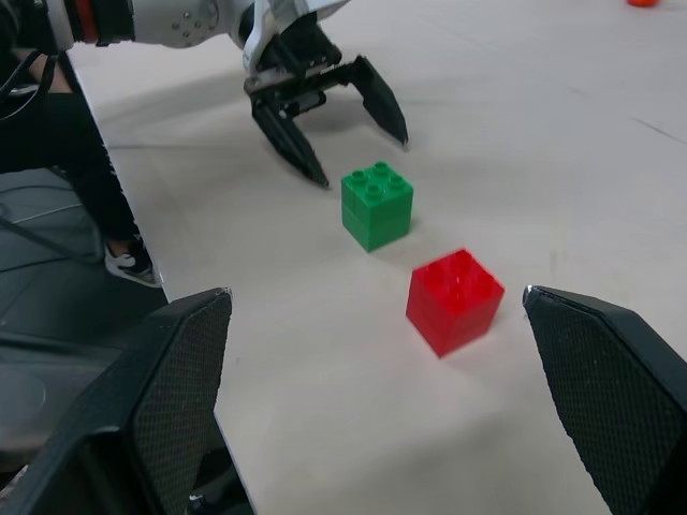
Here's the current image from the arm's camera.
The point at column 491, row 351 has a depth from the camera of 20.5 cm.
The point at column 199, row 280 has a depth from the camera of 24.2 cm.
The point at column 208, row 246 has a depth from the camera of 26.0 cm.
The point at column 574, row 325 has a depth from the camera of 8.1 cm.
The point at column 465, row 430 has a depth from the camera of 17.5 cm.
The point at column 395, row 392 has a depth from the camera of 19.2 cm.
